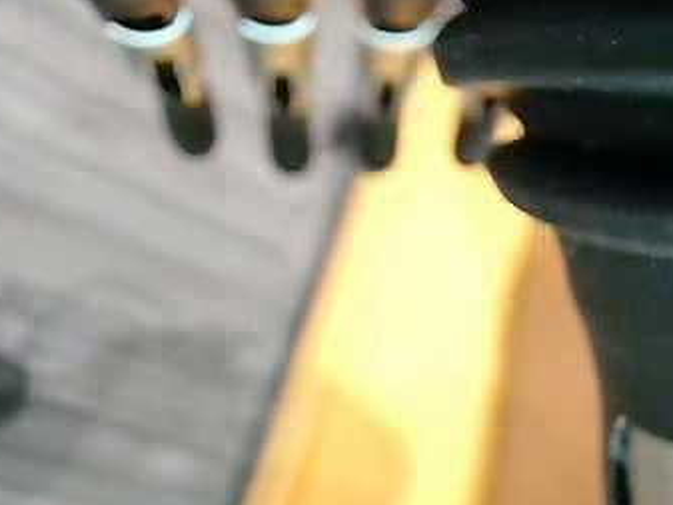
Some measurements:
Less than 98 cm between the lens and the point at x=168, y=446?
Yep.

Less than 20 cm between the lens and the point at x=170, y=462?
Nope.

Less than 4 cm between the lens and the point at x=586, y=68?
Nope.

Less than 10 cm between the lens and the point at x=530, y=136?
Yep.

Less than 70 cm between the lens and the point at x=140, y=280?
Yep.

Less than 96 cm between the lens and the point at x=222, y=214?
Yep.

